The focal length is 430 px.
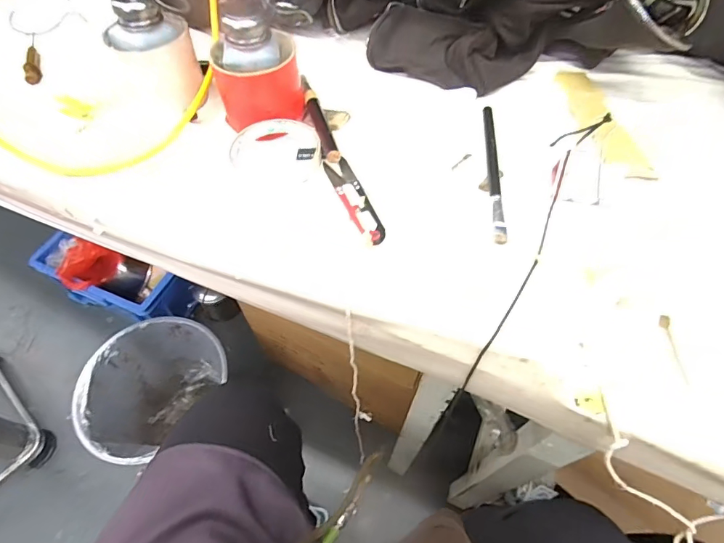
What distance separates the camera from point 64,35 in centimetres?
55.2

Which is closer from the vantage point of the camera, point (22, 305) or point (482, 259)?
point (482, 259)

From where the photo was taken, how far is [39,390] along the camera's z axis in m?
1.135

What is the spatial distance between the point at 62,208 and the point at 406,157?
1.098ft

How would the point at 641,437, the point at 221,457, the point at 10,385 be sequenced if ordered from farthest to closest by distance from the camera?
the point at 10,385, the point at 221,457, the point at 641,437

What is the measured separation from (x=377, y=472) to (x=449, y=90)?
78.7 cm

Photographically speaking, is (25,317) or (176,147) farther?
(25,317)

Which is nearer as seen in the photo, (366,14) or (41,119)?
(41,119)

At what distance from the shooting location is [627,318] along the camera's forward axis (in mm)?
282

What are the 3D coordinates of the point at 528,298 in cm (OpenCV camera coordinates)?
(11.4, 1.9, 29.7)

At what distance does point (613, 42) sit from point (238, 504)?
1.827ft

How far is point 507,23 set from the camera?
458 millimetres

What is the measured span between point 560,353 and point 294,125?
0.312 m

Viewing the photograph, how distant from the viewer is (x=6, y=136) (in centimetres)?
39.8

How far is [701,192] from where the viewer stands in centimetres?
36.9

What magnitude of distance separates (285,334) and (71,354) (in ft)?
2.312

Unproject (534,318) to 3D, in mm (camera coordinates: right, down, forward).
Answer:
(115, 31, 289)

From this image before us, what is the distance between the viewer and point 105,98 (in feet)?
1.636

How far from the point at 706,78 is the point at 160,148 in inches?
22.92

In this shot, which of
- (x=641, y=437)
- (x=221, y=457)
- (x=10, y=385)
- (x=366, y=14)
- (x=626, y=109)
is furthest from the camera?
(x=10, y=385)

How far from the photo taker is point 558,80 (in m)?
0.477

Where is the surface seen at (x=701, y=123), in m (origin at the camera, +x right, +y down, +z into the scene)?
(0.346, -0.151, 0.442)

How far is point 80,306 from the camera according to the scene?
120.2cm
